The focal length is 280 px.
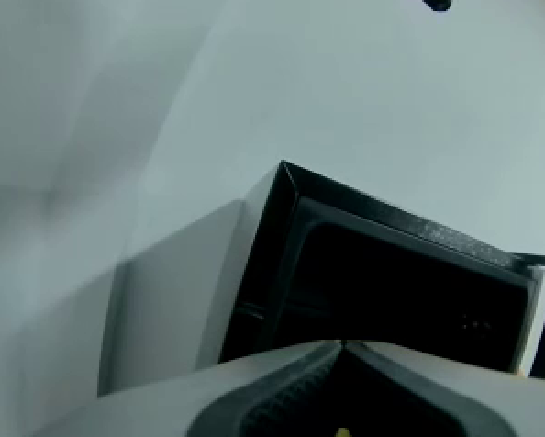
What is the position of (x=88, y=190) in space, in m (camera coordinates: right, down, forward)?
(-0.297, -0.042, 0.425)

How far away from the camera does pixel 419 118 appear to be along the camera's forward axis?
0.583m

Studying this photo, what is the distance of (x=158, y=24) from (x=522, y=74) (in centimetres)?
112.4

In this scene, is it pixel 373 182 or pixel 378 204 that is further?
pixel 373 182

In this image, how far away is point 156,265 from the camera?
1.607 feet

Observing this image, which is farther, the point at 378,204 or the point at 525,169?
the point at 525,169

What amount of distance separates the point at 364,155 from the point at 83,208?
53.3 centimetres

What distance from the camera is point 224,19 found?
0.489 metres

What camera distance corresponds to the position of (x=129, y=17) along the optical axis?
41.5 cm

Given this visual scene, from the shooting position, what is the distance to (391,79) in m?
0.567

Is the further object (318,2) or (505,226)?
(505,226)

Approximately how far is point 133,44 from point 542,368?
77.5cm

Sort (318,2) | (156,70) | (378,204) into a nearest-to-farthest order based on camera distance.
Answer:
(378,204)
(156,70)
(318,2)

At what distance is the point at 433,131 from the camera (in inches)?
23.31

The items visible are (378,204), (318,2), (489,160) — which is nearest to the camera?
(378,204)

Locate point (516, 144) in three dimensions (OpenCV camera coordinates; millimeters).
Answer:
(772, -237, 651)

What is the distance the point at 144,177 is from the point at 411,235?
0.430m

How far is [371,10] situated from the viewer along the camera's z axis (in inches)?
21.69

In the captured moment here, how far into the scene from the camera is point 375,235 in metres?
0.217

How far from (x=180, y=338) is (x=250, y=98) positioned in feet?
1.528

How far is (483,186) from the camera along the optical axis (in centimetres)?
62.7

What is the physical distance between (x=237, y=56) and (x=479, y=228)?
74.7 cm

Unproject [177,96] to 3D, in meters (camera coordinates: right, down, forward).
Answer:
(-0.179, -0.216, 0.478)
